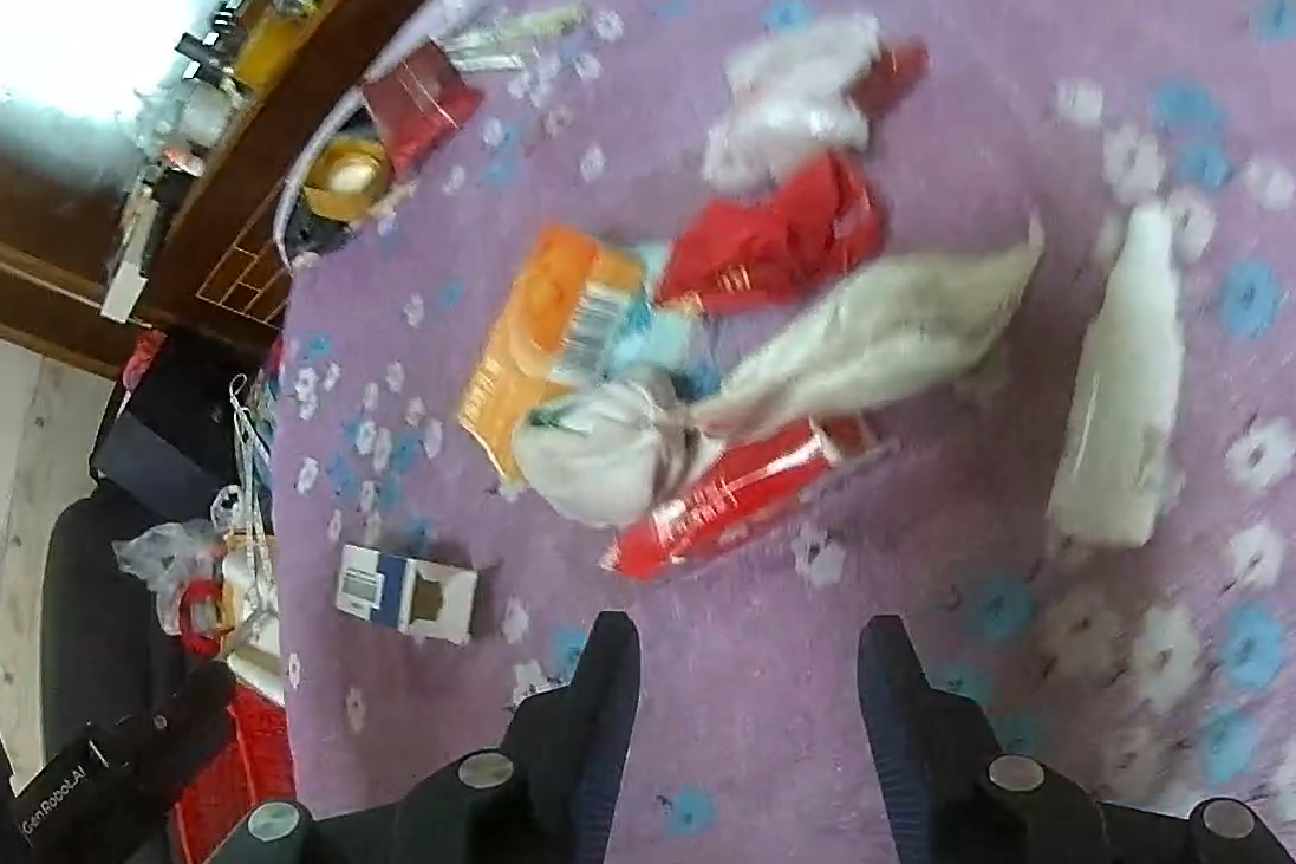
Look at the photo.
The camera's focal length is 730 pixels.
(1) Would pushing the torn red foil snack wrapper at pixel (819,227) to the left, as seen from the camera, move it toward the red packet at pixel (418,104)? Answer in JSON.
Solution: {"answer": "yes"}
(2) Splitting the image down the middle, would the left piece hold less or more of the red packet at pixel (418,104) than the right piece? Answer in JSON.
Solution: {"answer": "more"}
(3) Would the torn red foil snack wrapper lead if the red packet at pixel (418,104) and the torn red foil snack wrapper got reeled in toward the camera together? Answer in JSON.
Solution: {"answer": "yes"}
